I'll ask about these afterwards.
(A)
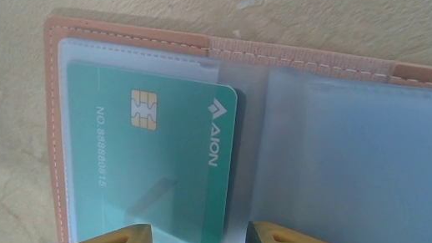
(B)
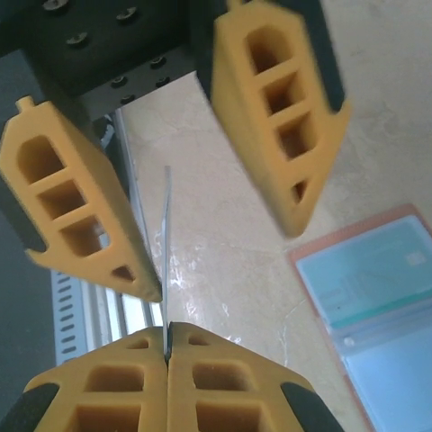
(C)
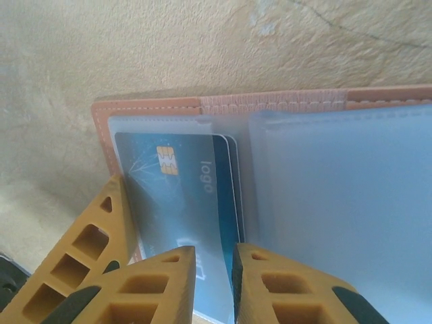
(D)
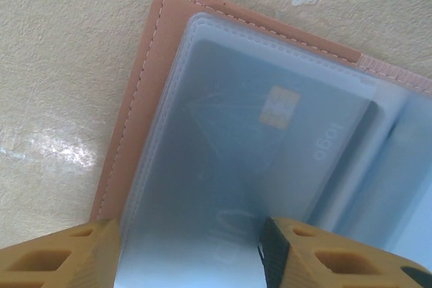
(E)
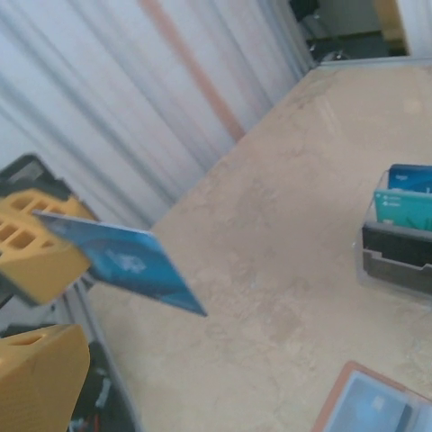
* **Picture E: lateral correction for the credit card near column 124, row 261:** left
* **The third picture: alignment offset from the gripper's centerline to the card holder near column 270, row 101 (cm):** right by 1.6 / up by 5.3
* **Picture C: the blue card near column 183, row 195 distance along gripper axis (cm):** 1.5
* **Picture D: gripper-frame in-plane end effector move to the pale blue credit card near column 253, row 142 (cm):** right by 1.8 / up by 2.8
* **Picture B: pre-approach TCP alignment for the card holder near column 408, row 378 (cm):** right by 16.0 / down by 13.2
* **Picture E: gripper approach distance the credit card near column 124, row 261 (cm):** 6.0
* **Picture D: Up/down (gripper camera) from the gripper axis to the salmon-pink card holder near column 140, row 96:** up
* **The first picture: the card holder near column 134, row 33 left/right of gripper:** left
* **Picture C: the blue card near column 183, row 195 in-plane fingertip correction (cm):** left by 1.3 / up by 1.5
